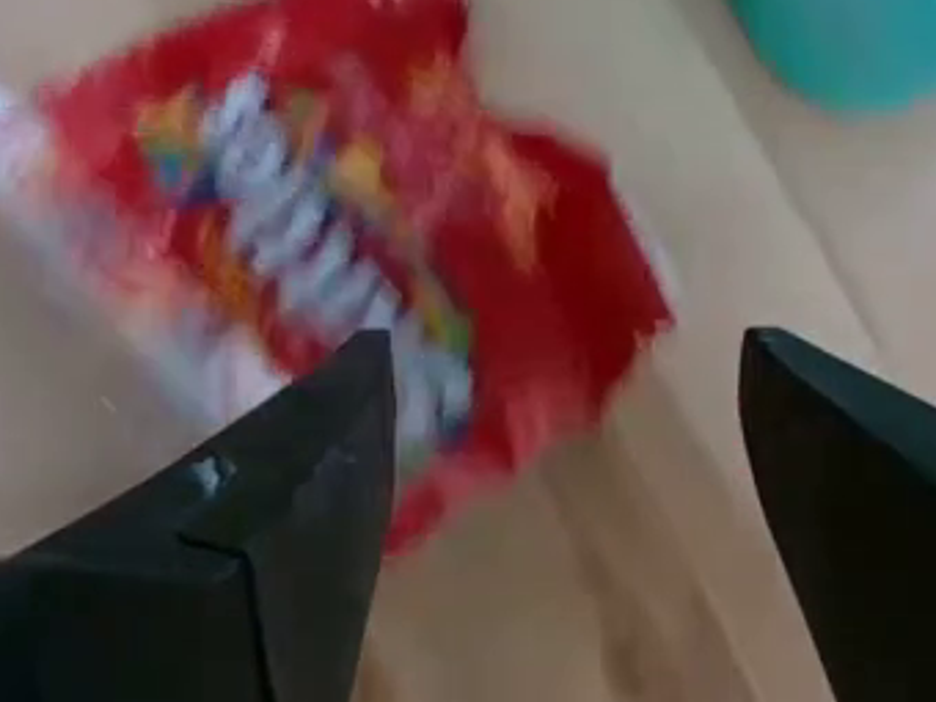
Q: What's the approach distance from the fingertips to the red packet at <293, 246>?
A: 19 millimetres
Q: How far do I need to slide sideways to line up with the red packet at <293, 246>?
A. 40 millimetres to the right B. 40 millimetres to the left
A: B
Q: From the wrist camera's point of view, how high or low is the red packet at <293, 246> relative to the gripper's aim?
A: 10 millimetres up
